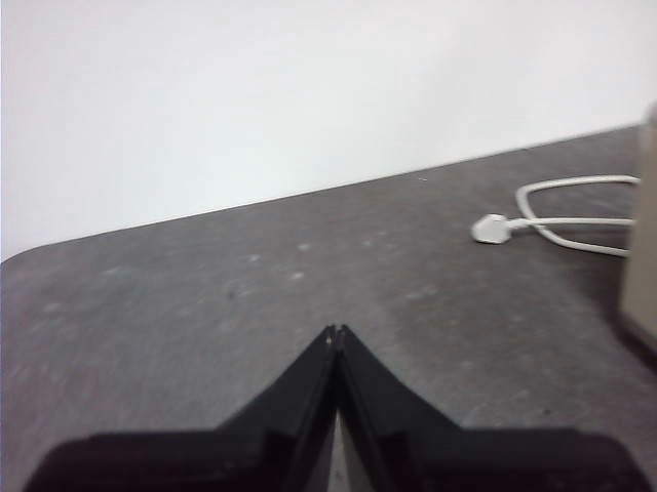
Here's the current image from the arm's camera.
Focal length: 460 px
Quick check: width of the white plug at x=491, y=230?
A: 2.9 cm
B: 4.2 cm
B
